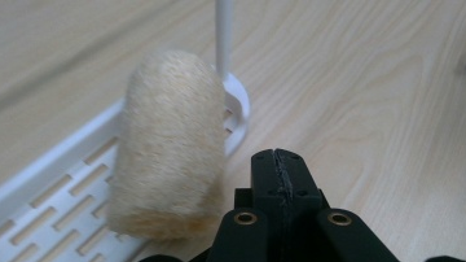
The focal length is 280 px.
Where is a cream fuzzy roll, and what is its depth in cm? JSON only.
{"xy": [168, 139], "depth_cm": 11.7}
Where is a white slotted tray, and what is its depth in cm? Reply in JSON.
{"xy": [34, 214], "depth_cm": 13.9}
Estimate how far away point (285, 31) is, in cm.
22.7
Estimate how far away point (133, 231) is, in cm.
11.7
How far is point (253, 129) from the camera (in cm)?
17.9
